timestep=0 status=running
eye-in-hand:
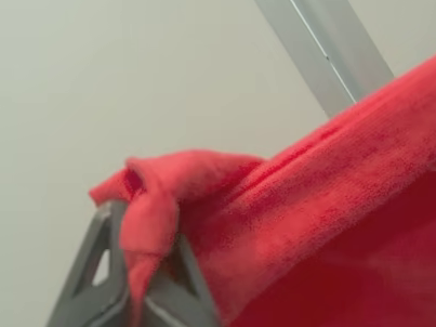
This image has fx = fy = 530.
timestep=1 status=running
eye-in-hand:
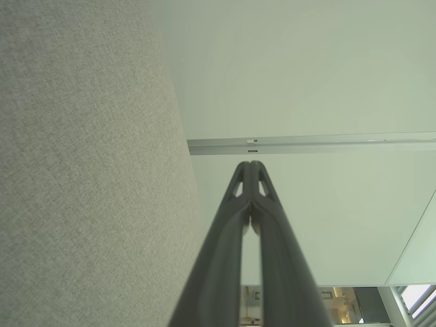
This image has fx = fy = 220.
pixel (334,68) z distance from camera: 633 mm
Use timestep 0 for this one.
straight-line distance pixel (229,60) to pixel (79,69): 137 mm
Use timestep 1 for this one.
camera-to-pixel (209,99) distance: 747 mm
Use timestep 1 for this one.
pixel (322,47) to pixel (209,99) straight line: 386 mm
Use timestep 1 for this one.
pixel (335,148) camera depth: 786 mm
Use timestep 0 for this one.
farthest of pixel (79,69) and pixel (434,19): pixel (434,19)
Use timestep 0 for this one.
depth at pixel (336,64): 520 mm
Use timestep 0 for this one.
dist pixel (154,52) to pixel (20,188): 171 mm
